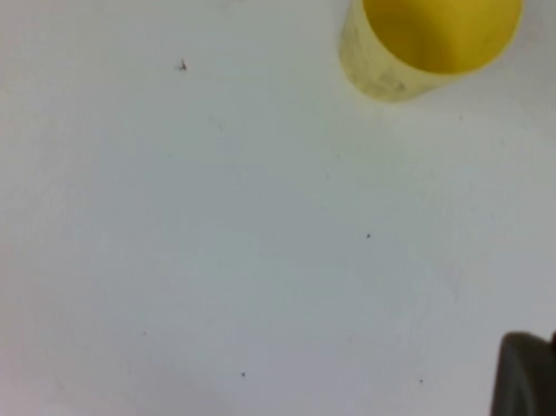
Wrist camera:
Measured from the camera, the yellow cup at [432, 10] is thirty-seven centimetres away.
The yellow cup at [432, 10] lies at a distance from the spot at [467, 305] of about seventeen centimetres.
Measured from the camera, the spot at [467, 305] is thirty-eight centimetres away.
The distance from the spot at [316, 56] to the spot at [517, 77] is twelve centimetres.
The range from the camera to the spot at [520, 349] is eleven centimetres.
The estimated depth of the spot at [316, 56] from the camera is thirty-eight centimetres.
